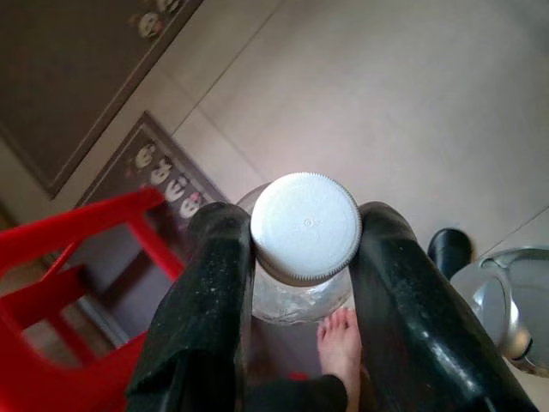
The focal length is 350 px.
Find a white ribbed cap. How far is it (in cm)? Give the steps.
Pixel: (305, 219)
Endpoints: (292, 173), (319, 282)
Apparent span = sqrt((319 - 292)^2 + (282 - 173)^2) = 112 px
True span ≈ 2.8 cm
Depth = focal length * true span / apparent span = 350 * 2.8 / 112 = 8.7 cm
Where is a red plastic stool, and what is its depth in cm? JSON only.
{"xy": [35, 384], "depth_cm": 39.3}
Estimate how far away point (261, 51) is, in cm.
69.8
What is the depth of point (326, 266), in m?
0.083
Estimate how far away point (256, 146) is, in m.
0.717
